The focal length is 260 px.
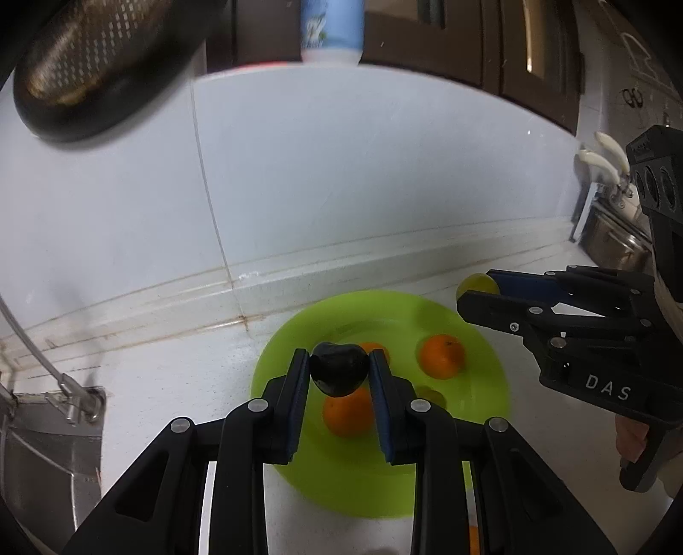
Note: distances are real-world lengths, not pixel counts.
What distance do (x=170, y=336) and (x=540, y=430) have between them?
39.3 centimetres

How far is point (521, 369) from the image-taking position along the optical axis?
8.38 inches

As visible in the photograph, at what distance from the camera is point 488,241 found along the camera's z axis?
33.7 centimetres

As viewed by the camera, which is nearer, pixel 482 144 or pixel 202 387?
pixel 202 387

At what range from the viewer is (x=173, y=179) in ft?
0.574

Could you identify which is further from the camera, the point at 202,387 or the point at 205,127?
the point at 202,387

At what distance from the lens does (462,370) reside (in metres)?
0.210

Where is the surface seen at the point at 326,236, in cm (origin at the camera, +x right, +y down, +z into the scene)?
(-1.2, -5.5, 26.5)

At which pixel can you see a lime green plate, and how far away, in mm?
(477,410), 176 mm

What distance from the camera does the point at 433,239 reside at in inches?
12.33

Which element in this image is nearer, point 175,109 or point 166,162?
point 175,109

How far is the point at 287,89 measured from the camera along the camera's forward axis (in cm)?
16.2

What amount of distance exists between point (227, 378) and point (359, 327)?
13.7 cm

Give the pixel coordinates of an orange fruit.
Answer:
[473,540]

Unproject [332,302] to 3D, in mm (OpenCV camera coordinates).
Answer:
(-6, 13, 265)

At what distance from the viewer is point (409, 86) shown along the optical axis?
185mm

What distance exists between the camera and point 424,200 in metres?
0.275

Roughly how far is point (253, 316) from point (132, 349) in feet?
0.533

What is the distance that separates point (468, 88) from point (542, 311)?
10.15 inches
